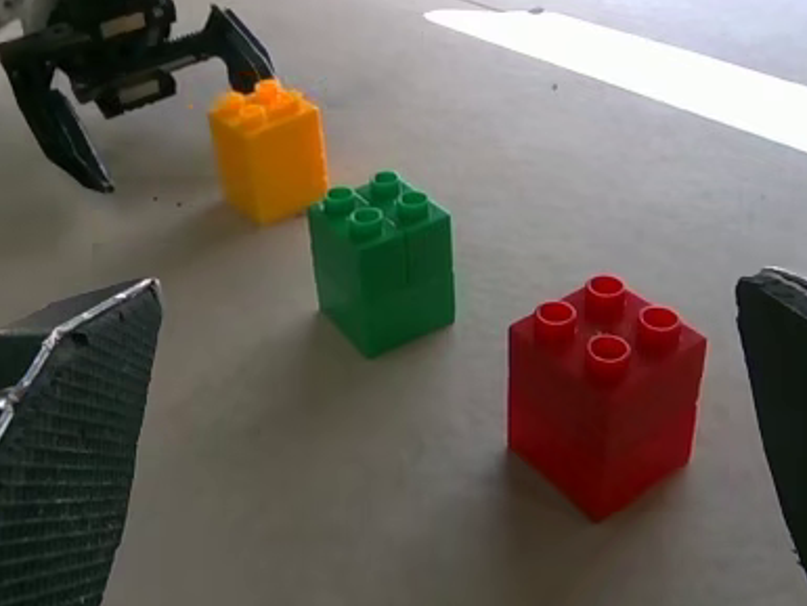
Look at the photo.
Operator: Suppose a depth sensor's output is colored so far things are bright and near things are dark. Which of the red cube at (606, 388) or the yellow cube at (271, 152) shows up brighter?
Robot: the yellow cube
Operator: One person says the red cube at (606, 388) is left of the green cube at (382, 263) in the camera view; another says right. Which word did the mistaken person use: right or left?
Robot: left
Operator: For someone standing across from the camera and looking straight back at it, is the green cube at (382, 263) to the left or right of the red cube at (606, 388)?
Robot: right
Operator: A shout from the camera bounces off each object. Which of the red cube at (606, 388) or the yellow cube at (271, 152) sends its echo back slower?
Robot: the yellow cube
